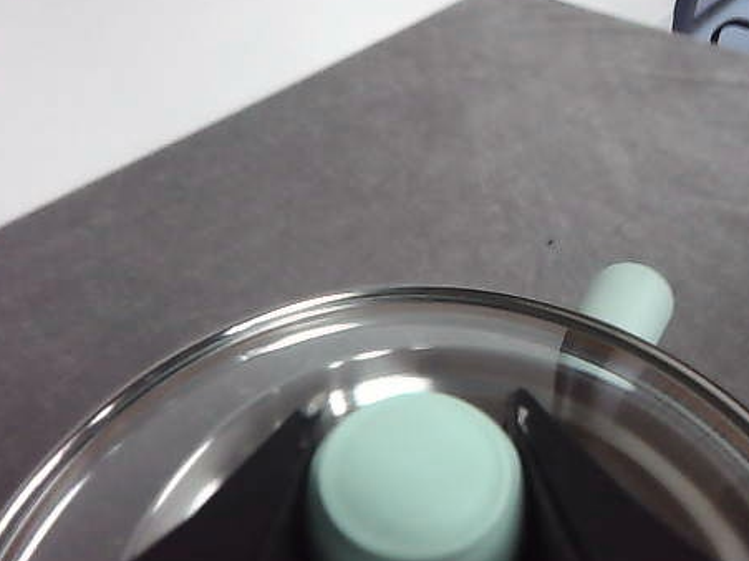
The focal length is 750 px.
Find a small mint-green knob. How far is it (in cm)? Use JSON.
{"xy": [415, 503], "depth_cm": 9.6}
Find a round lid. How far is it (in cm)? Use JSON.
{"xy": [676, 442], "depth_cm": 15.9}
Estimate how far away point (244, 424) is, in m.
0.163
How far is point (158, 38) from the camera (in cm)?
53.3
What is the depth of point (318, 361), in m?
0.178
